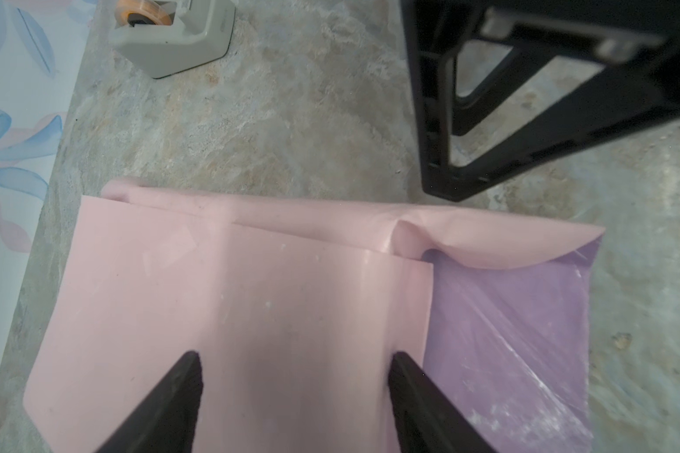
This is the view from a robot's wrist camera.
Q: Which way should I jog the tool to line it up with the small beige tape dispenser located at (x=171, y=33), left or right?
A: left
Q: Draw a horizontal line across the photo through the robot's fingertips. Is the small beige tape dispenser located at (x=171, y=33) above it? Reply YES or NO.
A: YES.
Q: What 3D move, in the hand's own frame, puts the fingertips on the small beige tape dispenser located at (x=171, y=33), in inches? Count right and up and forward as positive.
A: (-4.3, 3.6, 9.3)
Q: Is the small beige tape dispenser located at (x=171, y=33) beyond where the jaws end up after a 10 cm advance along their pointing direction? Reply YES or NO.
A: YES.
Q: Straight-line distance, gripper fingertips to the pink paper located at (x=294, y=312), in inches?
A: 0.6
